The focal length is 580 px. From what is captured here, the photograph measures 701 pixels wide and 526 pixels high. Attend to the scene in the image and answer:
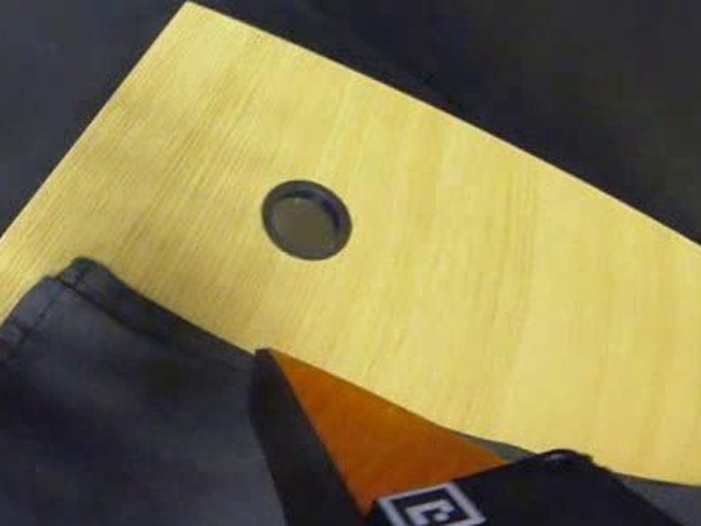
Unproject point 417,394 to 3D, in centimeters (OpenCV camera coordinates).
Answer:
(4.6, 9.1, 34.5)

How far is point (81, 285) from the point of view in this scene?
26.0cm

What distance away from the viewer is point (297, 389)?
149 mm

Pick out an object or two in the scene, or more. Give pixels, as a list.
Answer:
- table (533,312)
- jeans (122,491)

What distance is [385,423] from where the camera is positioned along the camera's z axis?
0.134 meters

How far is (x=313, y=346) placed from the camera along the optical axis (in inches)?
12.87

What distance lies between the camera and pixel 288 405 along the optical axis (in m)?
0.143

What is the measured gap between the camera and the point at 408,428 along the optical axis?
13.1cm

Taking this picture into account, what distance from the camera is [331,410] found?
0.138m

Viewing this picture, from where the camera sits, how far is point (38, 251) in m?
0.271
